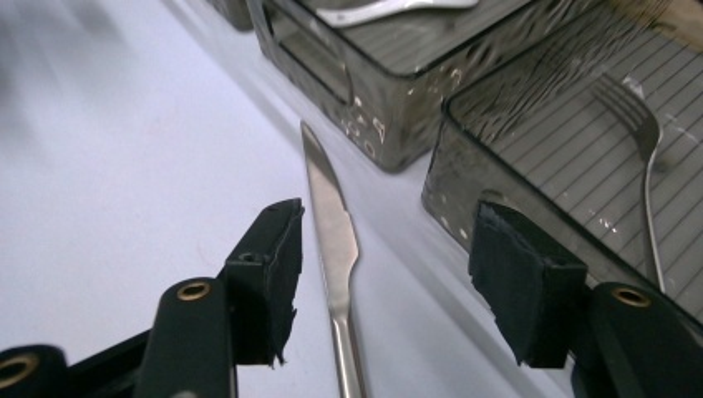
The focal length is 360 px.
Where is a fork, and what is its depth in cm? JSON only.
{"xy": [647, 158], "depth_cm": 21.3}
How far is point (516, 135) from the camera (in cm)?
22.5
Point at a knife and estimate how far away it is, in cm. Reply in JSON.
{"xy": [332, 249], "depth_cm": 19.2}
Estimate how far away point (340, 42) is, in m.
0.16
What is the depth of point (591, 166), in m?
0.21
